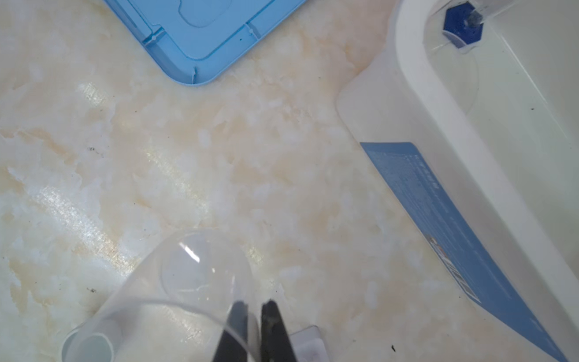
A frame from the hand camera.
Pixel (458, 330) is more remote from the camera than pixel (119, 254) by 7.0 centimeters.
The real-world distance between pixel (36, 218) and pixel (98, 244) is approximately 6.5 centimeters.
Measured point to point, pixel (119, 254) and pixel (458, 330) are 35.8 centimeters apart.
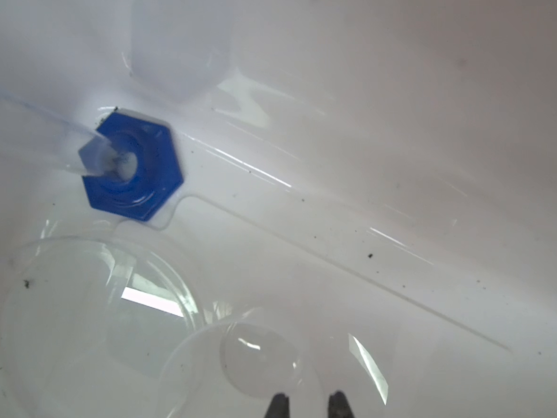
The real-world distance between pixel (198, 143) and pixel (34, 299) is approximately 9.5 centimeters.
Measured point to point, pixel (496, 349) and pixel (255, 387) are 11.6 centimeters apart.
